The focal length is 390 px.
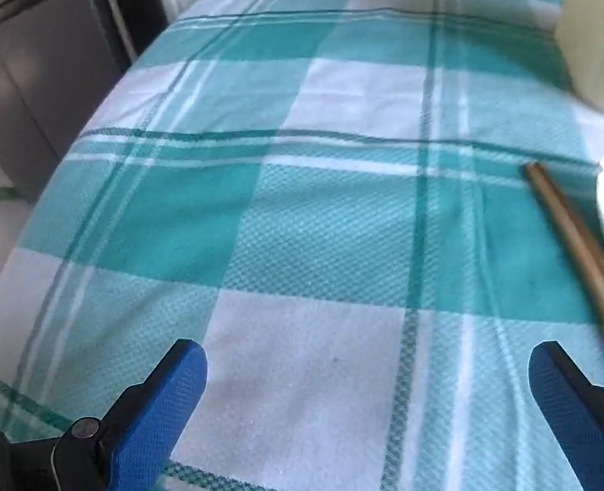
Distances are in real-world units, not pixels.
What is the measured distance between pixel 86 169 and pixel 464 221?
0.227 m

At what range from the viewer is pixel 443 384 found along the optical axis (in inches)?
5.06

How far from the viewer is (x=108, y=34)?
2.135ft

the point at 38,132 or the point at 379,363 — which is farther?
the point at 38,132

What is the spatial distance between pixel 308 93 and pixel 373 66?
51 mm

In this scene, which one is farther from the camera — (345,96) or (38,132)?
(38,132)

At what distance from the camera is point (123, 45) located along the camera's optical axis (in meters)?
0.670

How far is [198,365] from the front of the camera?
111 millimetres

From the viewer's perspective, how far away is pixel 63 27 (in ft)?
2.101

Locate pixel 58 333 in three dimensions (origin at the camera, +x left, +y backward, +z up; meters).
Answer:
(0.121, -0.164, -0.043)

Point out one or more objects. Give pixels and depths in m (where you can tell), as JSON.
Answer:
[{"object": "fridge", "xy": [4, 0]}, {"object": "teal checked tablecloth", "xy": [304, 206], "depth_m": 0.182}]

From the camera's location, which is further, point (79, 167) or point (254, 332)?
point (79, 167)

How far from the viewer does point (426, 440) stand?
119 millimetres

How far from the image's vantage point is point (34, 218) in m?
0.213

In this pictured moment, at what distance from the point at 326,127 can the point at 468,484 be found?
18.4cm

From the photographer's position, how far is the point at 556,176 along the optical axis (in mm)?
170

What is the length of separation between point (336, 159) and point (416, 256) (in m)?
0.067

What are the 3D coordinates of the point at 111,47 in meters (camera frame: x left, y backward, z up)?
(0.411, -0.675, 0.395)
